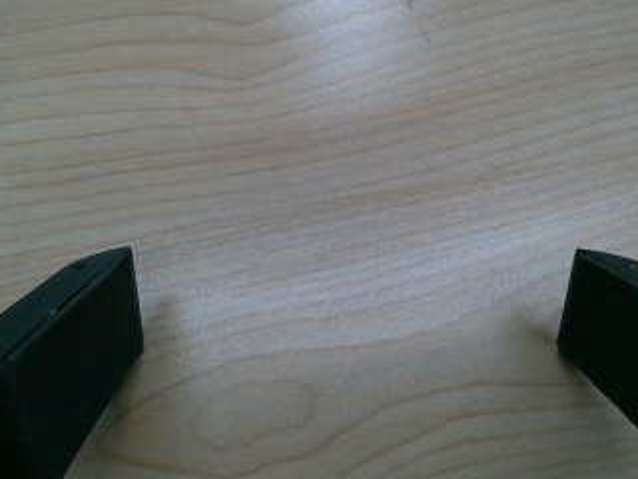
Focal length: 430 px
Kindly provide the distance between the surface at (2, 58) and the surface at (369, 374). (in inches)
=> 5.8 in
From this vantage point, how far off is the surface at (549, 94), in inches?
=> 5.2 in
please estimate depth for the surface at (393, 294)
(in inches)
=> 4.1 in
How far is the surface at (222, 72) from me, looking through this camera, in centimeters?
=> 13.4 cm
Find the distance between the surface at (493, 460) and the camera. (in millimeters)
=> 88 mm
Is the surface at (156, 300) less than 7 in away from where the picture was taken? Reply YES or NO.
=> YES
